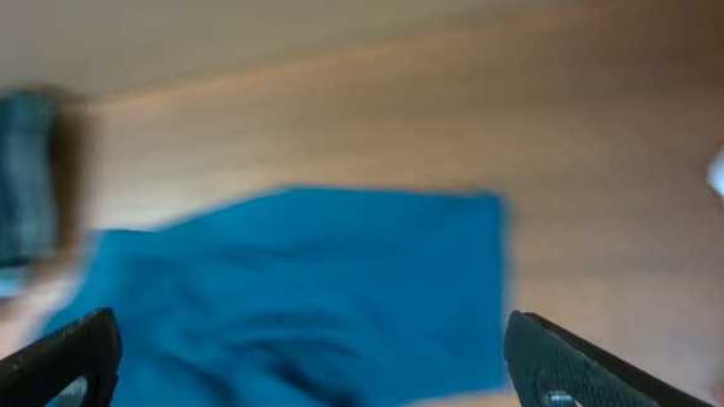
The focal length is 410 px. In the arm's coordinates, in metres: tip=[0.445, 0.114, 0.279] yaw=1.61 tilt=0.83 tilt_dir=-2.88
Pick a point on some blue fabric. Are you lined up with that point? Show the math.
Blue fabric: at (312, 299)
Going straight down, the gripper lands at: (396, 339)
Error right in the picture: about -0.078 m
Error up in the picture: about 0.035 m
Picture right, in the arm's axes = (cos(yaw), sin(yaw)) = (cos(1.61), sin(1.61)) = (-0.039, 0.999)
Picture up, in the arm's axes = (-sin(yaw), cos(yaw)) = (-0.999, -0.039)
Move = error right * picture right + error up * picture up = -0.078 * (-0.039, 0.999) + 0.035 * (-0.999, -0.039) = (-0.032, -0.079) m
Goal = tip + move = (0.445, 0.114) + (-0.032, -0.079) = (0.413, 0.035) m
Distance to move = sqrt((-0.032)^2 + (-0.079)^2) = 0.085 m
Lined up (within 0.02 m)? 0.085 >= 0.02, so no
